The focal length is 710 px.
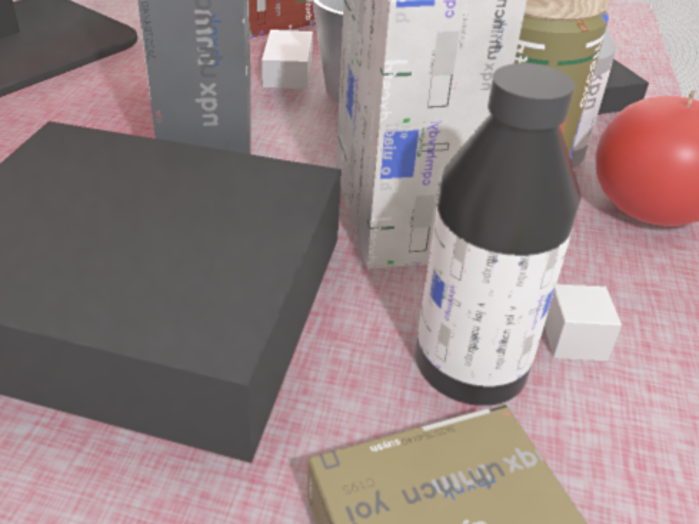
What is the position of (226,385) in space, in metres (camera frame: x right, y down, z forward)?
(-0.050, 0.050, 0.292)

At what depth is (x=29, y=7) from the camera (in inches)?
26.97

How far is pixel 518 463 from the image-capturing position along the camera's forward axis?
300 mm

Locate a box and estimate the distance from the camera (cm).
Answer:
[415,78], 34.7 cm

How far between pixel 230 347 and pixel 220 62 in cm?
19.6

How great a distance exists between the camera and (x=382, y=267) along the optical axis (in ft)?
1.40

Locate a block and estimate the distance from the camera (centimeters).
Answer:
(288, 59), 58.0 centimeters

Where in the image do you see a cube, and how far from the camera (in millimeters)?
(582,322), 365 millimeters

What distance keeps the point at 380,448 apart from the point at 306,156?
267 mm

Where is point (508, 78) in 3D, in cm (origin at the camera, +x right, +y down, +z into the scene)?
(6.1, -7.1, 27.5)

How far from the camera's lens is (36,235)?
13.73 inches

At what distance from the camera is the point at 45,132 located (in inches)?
16.66

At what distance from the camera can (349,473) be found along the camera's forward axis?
0.954 ft

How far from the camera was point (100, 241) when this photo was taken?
34.8 cm

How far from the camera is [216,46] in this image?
1.347ft
